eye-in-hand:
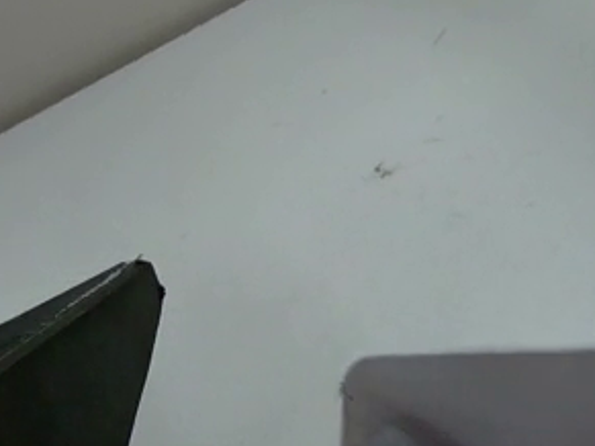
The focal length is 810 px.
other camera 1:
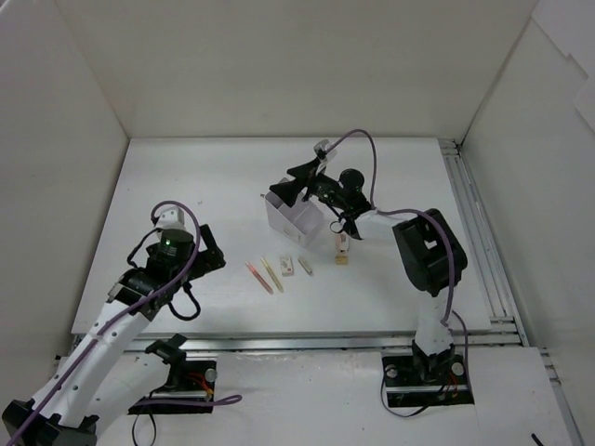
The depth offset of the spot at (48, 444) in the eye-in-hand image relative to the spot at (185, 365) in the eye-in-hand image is -31.5 cm.
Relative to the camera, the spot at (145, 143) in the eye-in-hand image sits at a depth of 58.7 cm.
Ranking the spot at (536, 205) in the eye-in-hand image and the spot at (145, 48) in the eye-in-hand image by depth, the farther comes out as the spot at (145, 48) in the eye-in-hand image.
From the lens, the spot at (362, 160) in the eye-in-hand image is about 48.9 cm away.
